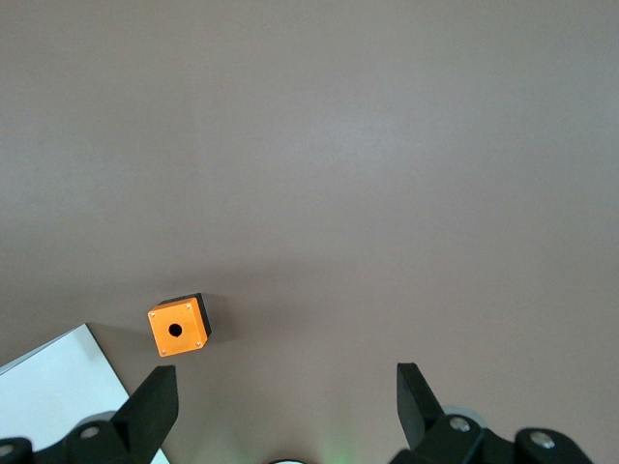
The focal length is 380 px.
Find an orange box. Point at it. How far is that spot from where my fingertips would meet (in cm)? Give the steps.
Where the fingertips would meet: at (287, 369), depth: about 16.4 cm
Orange box: at (179, 319), depth: about 59.8 cm
Forward = object depth - fingertip depth = 59.8 - 16.4 = 43.4 cm
Right of the fingertips: about -20.1 cm
Down from the fingertips: about 7.8 cm
Straight-line distance = sqrt(forward^2 + right^2 + down^2) = sqrt(43.4^2 + (-20.1)^2 + 7.8^2) = 48.5 cm
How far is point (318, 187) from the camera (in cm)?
64.0
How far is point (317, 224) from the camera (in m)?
0.648
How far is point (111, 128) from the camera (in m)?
0.621
